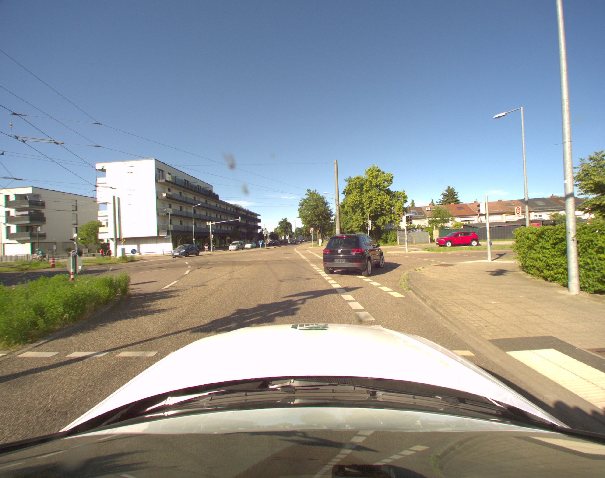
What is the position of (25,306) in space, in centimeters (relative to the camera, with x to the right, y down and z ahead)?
(-454, 110, 365)

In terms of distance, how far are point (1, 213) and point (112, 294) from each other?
64444 millimetres

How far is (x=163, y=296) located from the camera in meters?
6.21

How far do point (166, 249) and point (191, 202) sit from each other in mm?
13334

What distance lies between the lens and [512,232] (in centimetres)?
737

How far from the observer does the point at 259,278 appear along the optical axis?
28.2 ft

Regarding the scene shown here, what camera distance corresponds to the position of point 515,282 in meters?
5.97

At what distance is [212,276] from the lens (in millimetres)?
9437

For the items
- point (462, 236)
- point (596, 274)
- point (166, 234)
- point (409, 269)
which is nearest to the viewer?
point (596, 274)

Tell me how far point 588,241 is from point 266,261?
1363 cm

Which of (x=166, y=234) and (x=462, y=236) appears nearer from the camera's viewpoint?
(x=462, y=236)

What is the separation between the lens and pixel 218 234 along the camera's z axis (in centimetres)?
5822

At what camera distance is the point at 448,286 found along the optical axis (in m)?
5.95

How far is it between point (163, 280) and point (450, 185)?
271 ft

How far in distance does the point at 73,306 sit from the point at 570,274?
32.4ft

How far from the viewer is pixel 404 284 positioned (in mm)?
6982

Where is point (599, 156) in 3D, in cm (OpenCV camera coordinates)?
(1701, -466, 1314)

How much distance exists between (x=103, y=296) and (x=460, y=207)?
205 ft

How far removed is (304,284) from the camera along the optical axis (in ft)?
24.1

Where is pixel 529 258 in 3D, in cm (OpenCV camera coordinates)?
(656, 59, 665)

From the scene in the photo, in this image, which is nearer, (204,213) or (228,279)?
(228,279)

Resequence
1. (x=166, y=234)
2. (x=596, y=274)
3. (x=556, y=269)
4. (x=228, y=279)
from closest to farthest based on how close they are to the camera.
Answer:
(x=596, y=274) → (x=556, y=269) → (x=228, y=279) → (x=166, y=234)

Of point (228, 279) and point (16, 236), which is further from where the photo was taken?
point (16, 236)
